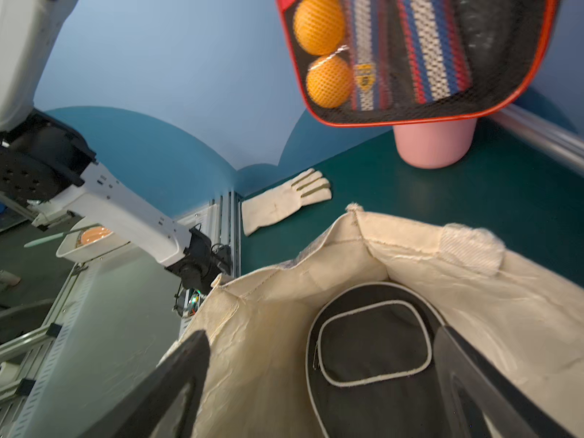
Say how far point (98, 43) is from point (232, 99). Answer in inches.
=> approx. 11.4 in
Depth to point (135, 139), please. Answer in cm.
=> approx. 70.9 cm
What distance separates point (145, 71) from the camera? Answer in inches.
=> approx. 23.6 in
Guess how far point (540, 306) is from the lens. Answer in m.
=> approx. 0.154 m
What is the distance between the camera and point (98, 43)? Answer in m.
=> approx. 0.556 m
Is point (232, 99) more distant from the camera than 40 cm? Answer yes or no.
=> yes
